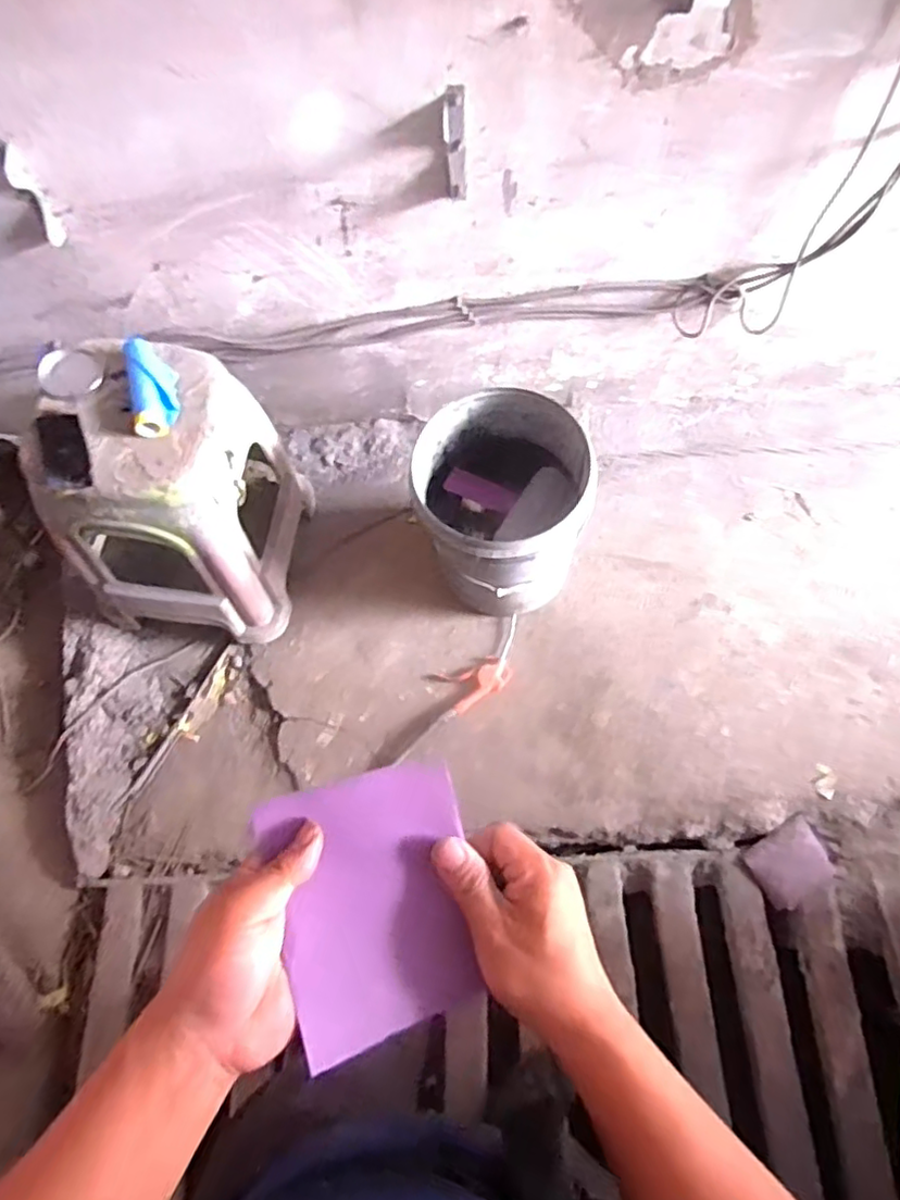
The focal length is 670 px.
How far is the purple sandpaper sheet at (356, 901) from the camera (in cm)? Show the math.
Opposite edges: (346, 779), (407, 1029)
Real span ≈ 14.4 cm
Span in pixels = √((407 - 346)² + (1029 - 779)²) = 257 px
Depth = focal length · real span / span in pixels = 670 · 14.4 / 257 = 37.5 cm
